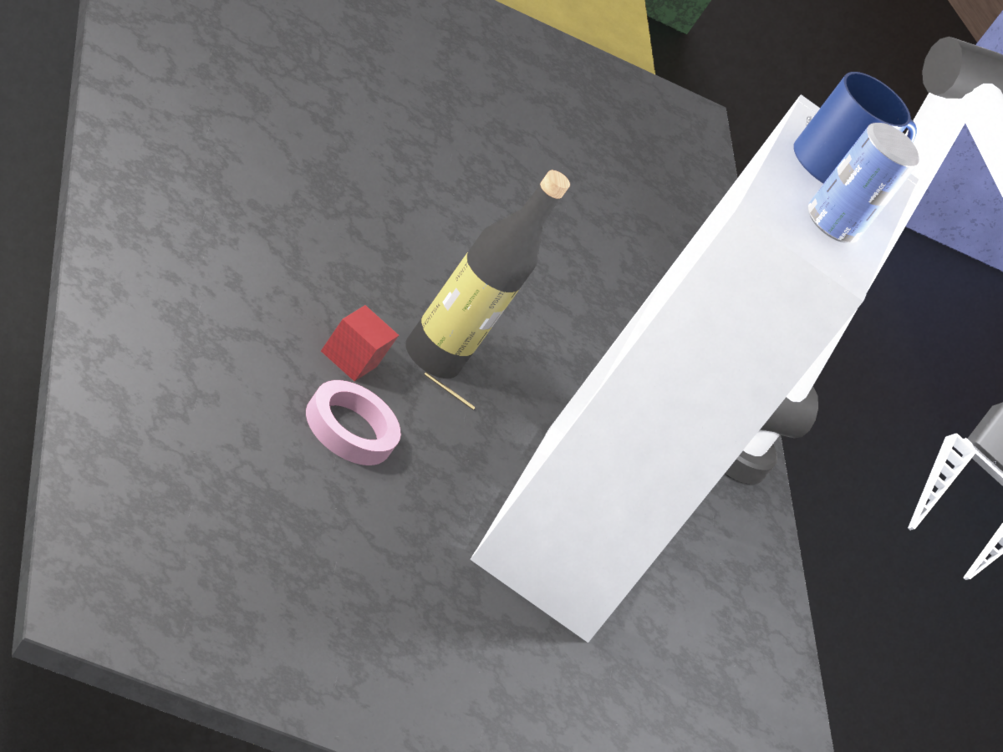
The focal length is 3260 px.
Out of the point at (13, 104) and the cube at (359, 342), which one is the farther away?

I'd go with the point at (13, 104).

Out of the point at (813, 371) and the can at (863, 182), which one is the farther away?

I'd go with the point at (813, 371).

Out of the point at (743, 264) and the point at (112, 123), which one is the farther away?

I'd go with the point at (112, 123).

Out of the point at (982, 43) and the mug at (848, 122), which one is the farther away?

I'd go with the point at (982, 43).

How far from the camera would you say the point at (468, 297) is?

3.87 meters from the camera.

